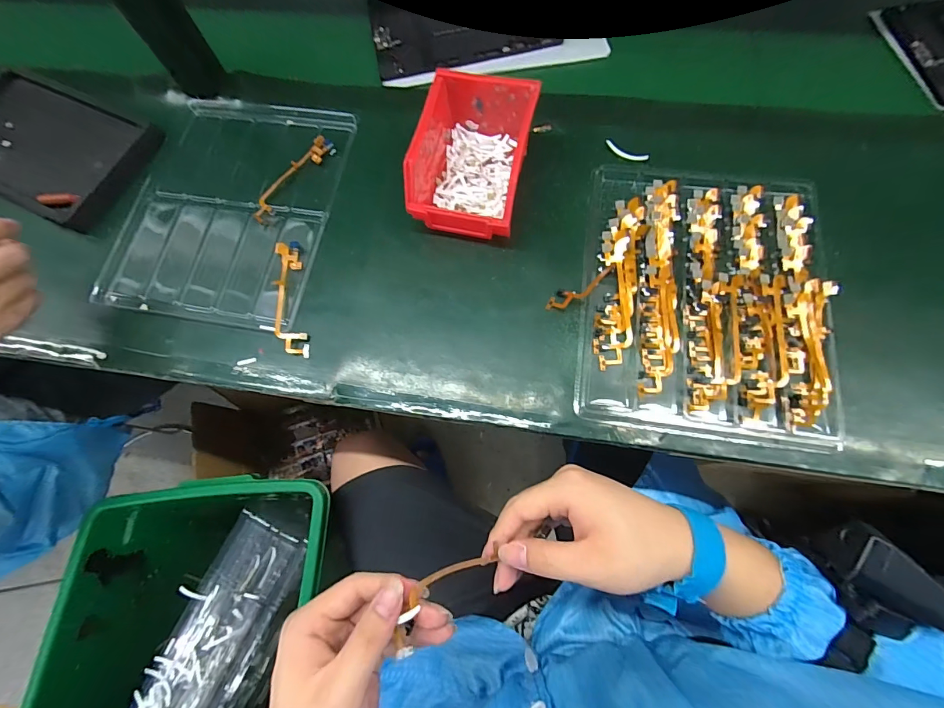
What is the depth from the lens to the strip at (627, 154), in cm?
43.2
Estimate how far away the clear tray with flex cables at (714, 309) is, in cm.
38.1
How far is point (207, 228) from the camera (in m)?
0.443
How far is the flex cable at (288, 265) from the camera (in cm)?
40.2
